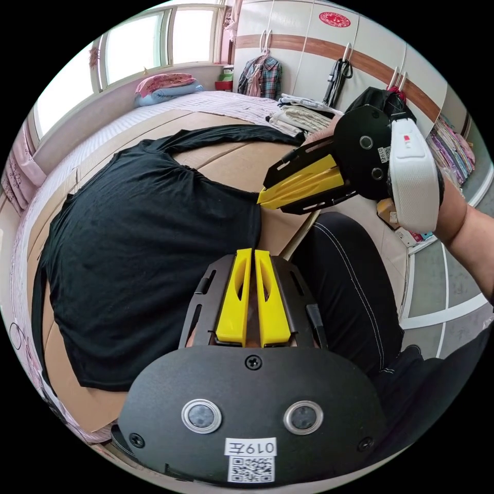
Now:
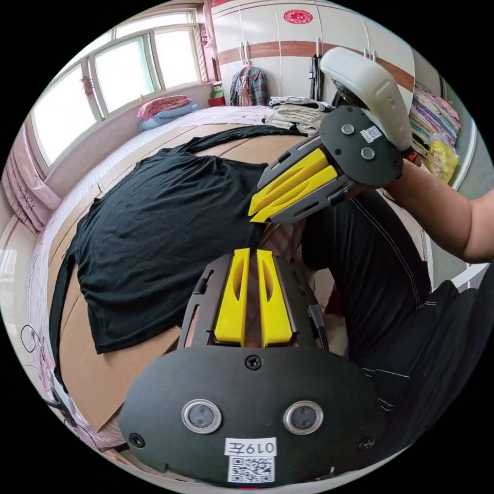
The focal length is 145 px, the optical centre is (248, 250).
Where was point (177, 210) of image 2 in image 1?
[139, 250]
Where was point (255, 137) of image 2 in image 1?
[252, 142]
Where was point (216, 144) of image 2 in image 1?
[203, 146]
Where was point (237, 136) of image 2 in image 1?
[231, 137]
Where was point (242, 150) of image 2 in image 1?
[230, 161]
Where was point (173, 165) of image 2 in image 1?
[147, 171]
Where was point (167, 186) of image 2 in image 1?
[134, 204]
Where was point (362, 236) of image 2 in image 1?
[345, 309]
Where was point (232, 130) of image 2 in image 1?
[228, 127]
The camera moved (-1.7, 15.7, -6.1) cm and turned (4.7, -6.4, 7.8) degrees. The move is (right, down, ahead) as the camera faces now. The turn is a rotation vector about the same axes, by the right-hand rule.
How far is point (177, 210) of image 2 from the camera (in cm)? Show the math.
Same point in image 1: (139, 250)
Lens distortion: too large to triangulate
Depth by eye ~ 34.8 cm
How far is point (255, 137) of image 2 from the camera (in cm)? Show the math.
Same point in image 1: (252, 142)
Lens distortion: too large to triangulate
Depth by eye ~ 56.6 cm
